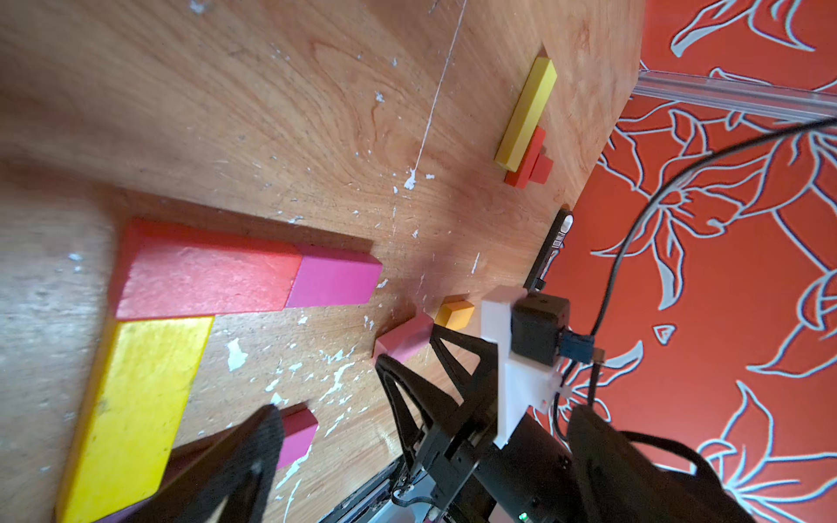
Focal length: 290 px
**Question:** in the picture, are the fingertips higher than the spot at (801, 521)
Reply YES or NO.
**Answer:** YES

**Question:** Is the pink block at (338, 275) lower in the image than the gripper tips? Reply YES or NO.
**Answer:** NO

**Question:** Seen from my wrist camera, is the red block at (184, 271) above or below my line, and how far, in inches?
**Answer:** 1.4 inches up

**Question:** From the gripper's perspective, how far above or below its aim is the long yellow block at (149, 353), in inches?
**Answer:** 0.3 inches up

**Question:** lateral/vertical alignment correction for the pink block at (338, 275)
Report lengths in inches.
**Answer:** 1.9 inches to the left, 0.1 inches up

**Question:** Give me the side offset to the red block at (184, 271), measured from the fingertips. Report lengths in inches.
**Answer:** 3.4 inches to the left

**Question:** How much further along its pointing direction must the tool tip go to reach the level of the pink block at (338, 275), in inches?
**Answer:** 3.1 inches

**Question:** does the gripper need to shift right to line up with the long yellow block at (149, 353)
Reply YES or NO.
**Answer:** NO

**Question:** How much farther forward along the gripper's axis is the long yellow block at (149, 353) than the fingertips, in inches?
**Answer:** 0.8 inches

